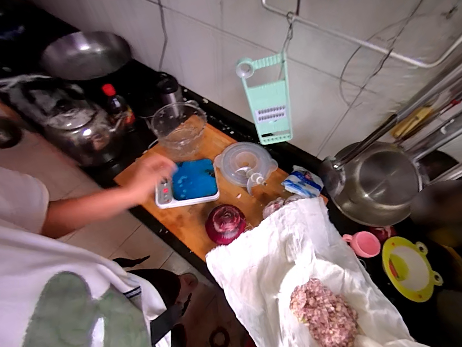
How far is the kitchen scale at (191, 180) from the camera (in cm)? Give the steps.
Endpoints: (155, 190), (216, 179)
True size ≈ 20.0 cm
Apparent size = sqrt((216 - 155)^2 + (190 - 179)^2) = 62 px
Focal length ≈ 200 px
Depth = focal length * true size / apparent size = 200 * 20.0 / 62 = 64.5 cm
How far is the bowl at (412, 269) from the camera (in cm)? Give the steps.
Endpoints: (393, 236), (426, 301)
True size ≈ 19.2 cm
Apparent size = sqrt((426 - 393)^2 + (301 - 236)^2) = 73 px
Depth = focal length * true size / apparent size = 200 * 19.2 / 73 = 52.6 cm
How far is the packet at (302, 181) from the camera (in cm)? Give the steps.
Endpoints: (287, 177), (319, 195)
True size ≈ 12.1 cm
Apparent size = sqrt((319 - 287)^2 + (195 - 177)^2) = 37 px
Depth = focal length * true size / apparent size = 200 * 12.1 / 37 = 65.4 cm
